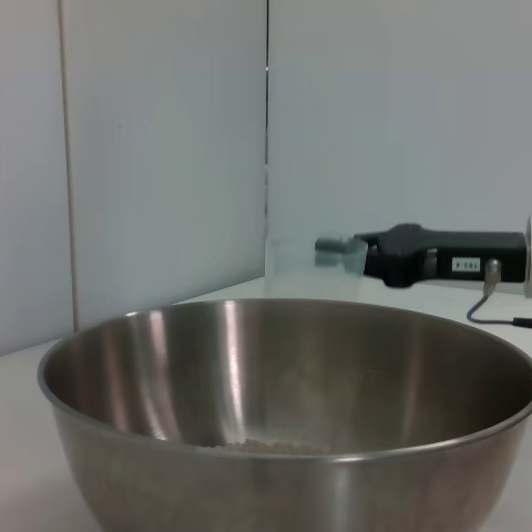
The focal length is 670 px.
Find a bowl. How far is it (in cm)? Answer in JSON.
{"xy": [246, 415], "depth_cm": 39.5}
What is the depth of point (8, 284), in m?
0.627
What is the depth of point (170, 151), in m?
0.785
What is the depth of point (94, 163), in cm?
68.9
